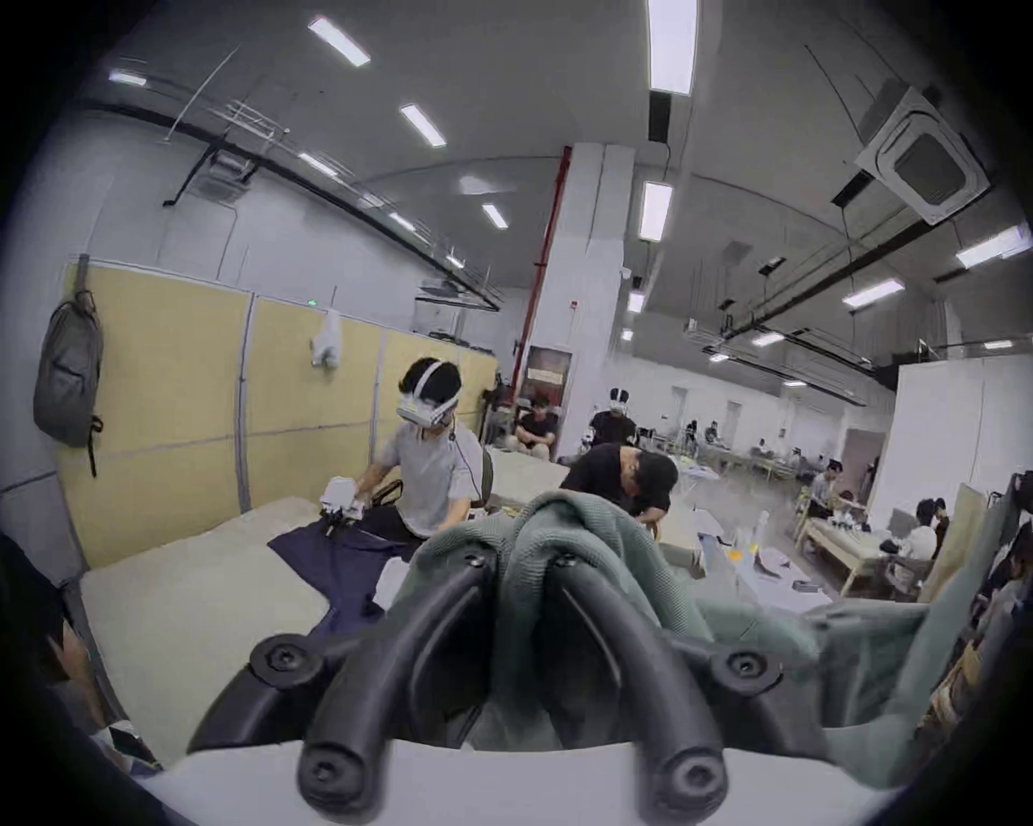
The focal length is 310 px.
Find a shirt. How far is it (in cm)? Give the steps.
Position in the image: (439, 474)
Edge pixels: (403, 485), (482, 451)
Size in the image = √((482 − 403)² + (485 − 451)²) = 86 px
True size ≈ 39.0 cm
Distance = focal length × true size / size in the image = 310 × 39.0 / 86 = 140.6 cm
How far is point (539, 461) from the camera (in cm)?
295.6
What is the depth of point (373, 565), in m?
0.942
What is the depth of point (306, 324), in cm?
132.8
